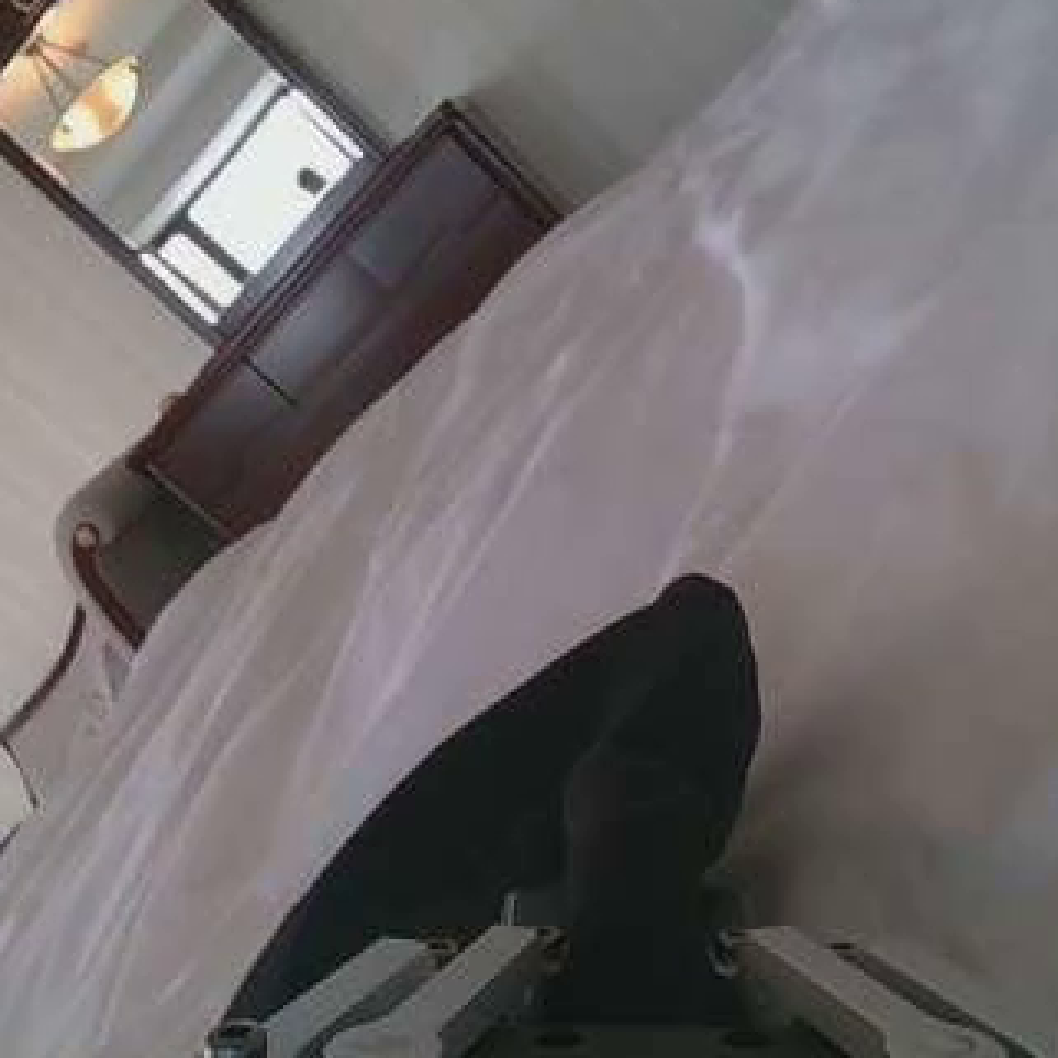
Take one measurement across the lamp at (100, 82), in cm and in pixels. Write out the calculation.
Physical size ≈ 24.2 cm
Opposite edges: (48, 95), (141, 72)
Size in pixels = sqrt((141 - 48)^2 + (95 - 72)^2) = 96 px
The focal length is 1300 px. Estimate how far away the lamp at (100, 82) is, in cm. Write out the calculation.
Distance = focal length * physical size / size in pixels = 1300 * 24.2 / 96 = 327.7 cm
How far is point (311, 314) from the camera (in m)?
2.987
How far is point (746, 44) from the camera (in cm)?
317.2
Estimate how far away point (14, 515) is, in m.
3.675
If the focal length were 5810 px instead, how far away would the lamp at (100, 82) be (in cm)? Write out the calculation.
Distance = focal length * physical size / size in pixels = 5810 * 24.2 / 96 = 1464.6 cm
